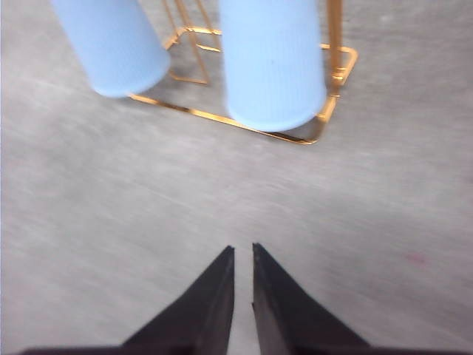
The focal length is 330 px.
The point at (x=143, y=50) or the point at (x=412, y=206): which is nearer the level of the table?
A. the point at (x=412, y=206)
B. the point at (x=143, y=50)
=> A.
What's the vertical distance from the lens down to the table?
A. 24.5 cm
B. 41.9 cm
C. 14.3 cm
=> A.
